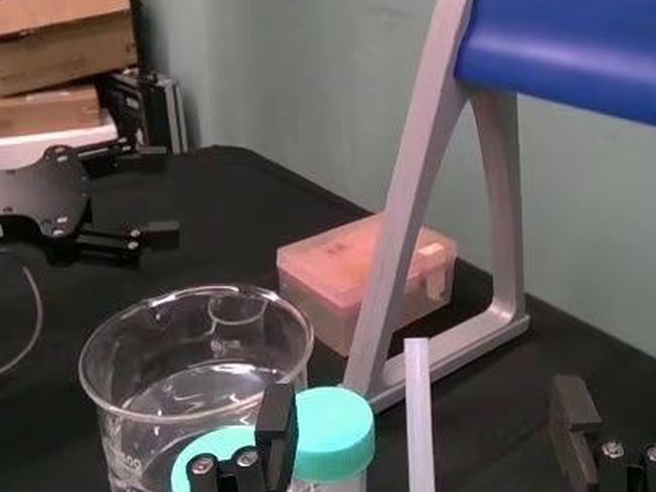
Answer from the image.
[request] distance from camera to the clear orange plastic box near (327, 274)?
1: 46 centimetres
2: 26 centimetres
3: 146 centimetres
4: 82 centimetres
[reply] 1
